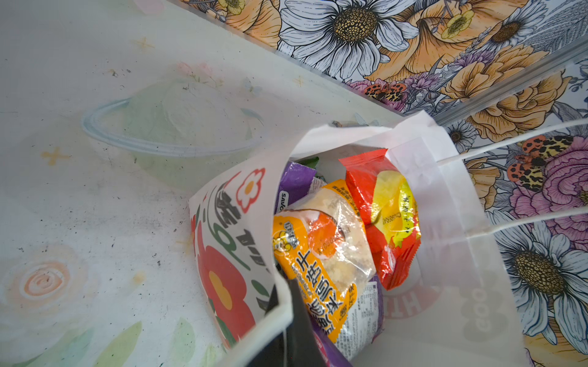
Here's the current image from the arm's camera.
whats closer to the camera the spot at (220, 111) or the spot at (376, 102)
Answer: The spot at (220, 111).
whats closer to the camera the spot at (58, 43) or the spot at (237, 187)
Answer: The spot at (237, 187).
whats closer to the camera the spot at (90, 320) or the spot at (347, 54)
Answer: The spot at (90, 320).
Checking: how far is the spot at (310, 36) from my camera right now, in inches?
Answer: Approx. 21 in.
